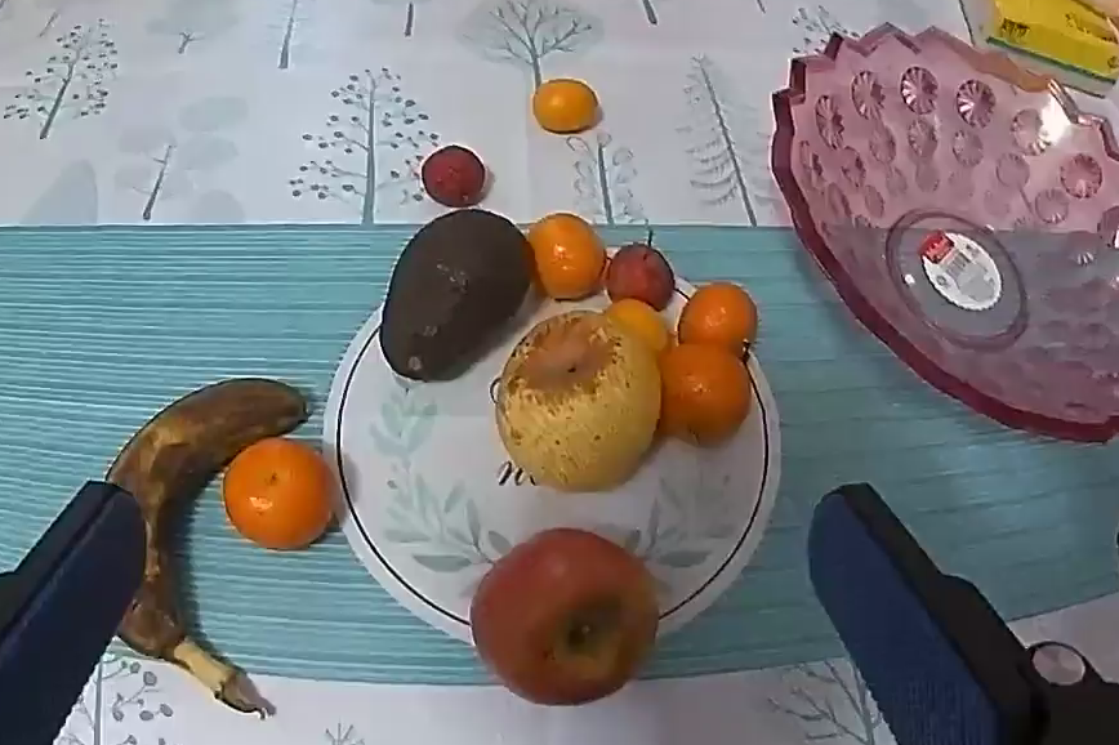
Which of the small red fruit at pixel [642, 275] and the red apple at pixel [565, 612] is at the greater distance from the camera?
The small red fruit sits farther back.
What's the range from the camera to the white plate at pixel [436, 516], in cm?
I'd estimate 31.8 cm.
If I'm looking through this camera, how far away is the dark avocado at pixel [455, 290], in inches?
Around 13.0 in.
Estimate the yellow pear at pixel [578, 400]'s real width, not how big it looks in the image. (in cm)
6.3 cm wide.
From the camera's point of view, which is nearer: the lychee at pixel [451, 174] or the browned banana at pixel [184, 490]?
The browned banana is nearer.
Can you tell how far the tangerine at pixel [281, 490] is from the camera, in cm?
Depth: 29.0 cm.
